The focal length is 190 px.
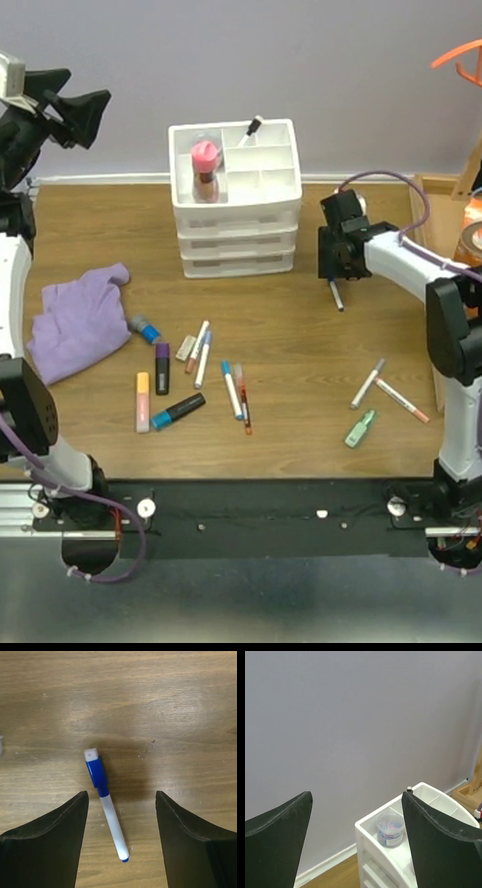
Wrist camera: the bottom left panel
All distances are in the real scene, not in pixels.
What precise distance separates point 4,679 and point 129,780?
125mm

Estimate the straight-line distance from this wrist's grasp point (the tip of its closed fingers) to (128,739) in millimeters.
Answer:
47

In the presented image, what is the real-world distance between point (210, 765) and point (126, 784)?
77mm

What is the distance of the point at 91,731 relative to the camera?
160 millimetres

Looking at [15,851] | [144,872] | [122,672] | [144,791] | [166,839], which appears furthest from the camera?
[144,872]

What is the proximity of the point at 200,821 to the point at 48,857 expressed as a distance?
0.217ft

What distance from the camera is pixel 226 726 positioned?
0.519 ft

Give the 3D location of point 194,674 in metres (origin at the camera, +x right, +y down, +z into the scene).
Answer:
(0.060, -0.075, 0.148)

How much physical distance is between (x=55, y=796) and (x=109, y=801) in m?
0.048

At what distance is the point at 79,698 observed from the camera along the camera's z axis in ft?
0.502

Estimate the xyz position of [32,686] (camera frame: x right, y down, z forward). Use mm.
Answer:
(-65, -64, 151)

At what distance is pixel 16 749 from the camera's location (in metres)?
0.164

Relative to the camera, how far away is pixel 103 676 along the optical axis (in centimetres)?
14.9

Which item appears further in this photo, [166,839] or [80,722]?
[80,722]

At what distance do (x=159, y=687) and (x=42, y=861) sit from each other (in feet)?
0.458

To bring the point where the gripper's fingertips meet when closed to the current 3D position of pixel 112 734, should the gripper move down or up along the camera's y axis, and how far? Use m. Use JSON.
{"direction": "up", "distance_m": 0.049}

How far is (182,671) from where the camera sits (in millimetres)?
147

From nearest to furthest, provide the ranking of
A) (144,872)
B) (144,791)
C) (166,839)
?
(166,839) < (144,791) < (144,872)

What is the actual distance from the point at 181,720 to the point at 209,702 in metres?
0.026

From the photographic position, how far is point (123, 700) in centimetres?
15.3

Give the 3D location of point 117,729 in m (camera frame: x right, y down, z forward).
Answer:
(-0.001, -0.033, 0.159)

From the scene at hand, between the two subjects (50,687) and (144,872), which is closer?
(50,687)

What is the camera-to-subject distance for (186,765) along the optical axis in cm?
16.7

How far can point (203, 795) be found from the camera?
174mm

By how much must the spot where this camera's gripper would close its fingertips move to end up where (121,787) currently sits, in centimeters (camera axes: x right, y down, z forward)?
(0.1, -0.5, 2.3)

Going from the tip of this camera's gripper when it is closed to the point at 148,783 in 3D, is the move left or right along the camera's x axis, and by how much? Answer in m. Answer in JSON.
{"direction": "right", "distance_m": 0.024}

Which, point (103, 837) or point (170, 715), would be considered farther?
point (103, 837)
